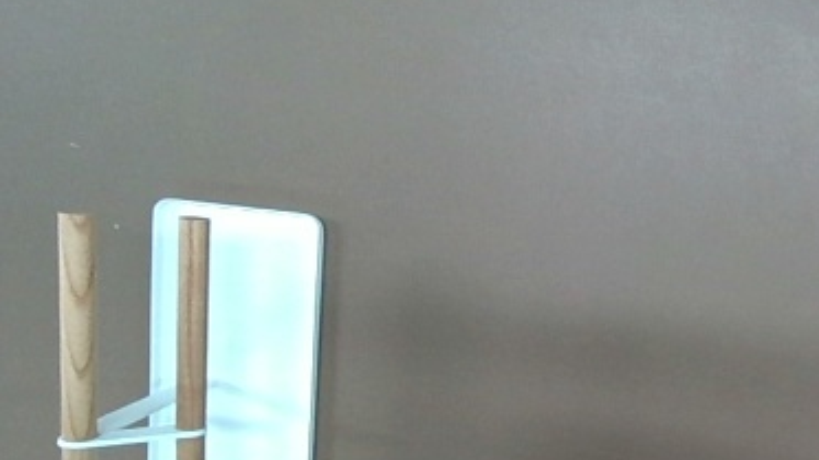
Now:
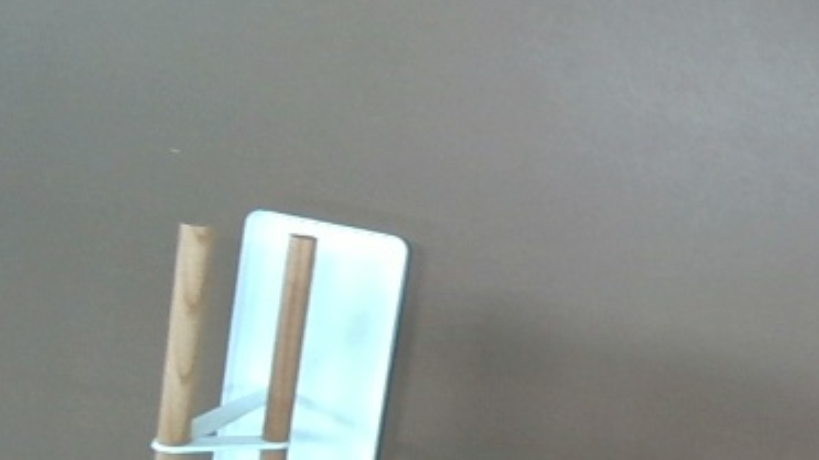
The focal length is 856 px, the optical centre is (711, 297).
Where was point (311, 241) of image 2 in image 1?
[203, 222]
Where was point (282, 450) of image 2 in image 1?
[199, 437]
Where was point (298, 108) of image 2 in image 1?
[194, 91]
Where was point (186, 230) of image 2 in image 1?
[63, 219]
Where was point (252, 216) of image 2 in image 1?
[159, 205]
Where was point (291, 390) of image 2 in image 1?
[201, 376]
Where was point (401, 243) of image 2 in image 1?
[314, 220]
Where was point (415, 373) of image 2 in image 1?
[343, 351]
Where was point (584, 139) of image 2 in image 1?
[491, 98]
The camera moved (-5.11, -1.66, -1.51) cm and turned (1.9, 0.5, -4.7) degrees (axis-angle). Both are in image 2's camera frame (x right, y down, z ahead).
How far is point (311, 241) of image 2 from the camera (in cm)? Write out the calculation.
Match in image 1: (203, 222)
Lens distortion: small
Without the rotation = (203, 222) rotated by (-1.9, -0.5, 4.7) degrees = (201, 208)
Disparity in x = 201 − 311 = -110 px
Pixels from centre = 201 − 711 = -510 px
Depth = (focal length × move right − pixels from centre × move ahead) ÷ disparity = (856 × (-5.11) − (-510) × (-1.51)) ÷ (-110) = (-4374.16 − 770.1) ÷ (-110) = -5144.26 ÷ (-110) = 46.8 cm
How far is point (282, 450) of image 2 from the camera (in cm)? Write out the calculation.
Match in image 1: (199, 437)
Lens distortion: small
Without the rotation = (199, 437) rotated by (-1.9, -0.5, 4.7) degrees = (175, 424)
Disparity in x = 175 − 282 = -107 px
Pixels from centre = 175 − 711 = -536 px
Depth = (focal length × move right − pixels from centre × move ahead) ÷ disparity = (856 × (-5.11) − (-536) × (-1.51)) ÷ (-107) = (-4374.16 − 809.36) ÷ (-107) = -5183.52 ÷ (-107) = 48.4 cm
